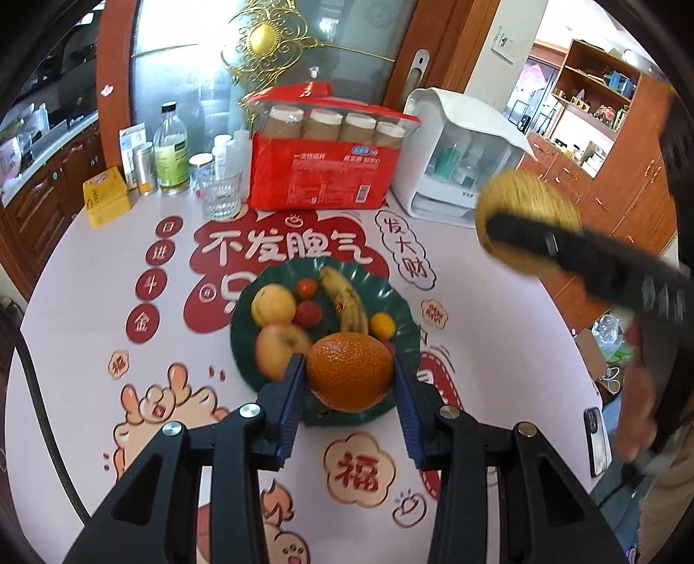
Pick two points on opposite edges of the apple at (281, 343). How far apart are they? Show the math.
Real size: about 6.0 cm
Edge pixels: (258, 368), (298, 327)
Size in pixels = sqrt((298 - 258)^2 + (368 - 327)^2) = 57 px
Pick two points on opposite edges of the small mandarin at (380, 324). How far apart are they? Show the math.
Real size: about 3.8 cm
Edge pixels: (369, 319), (395, 332)
Size in pixels = sqrt((395 - 369)^2 + (332 - 319)^2) = 29 px
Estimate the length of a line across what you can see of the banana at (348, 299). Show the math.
Real size: about 3.5 cm
Edge pixels: (334, 306), (359, 295)
Size in pixels = sqrt((359 - 334)^2 + (306 - 295)^2) = 27 px
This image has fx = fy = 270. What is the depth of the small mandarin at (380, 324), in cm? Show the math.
Depth = focal length * real size / size in pixels = 270 * 3.8 / 29 = 35.4 cm
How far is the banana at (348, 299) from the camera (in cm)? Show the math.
Depth = focal length * real size / size in pixels = 270 * 3.5 / 27 = 35.0 cm
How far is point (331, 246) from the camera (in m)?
0.451
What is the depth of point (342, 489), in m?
0.228
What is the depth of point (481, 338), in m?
0.402
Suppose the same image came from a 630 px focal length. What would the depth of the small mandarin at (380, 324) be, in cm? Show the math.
Depth = focal length * real size / size in pixels = 630 * 3.8 / 29 = 82.6 cm
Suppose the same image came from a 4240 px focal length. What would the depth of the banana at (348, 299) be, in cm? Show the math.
Depth = focal length * real size / size in pixels = 4240 * 3.5 / 27 = 549.6 cm
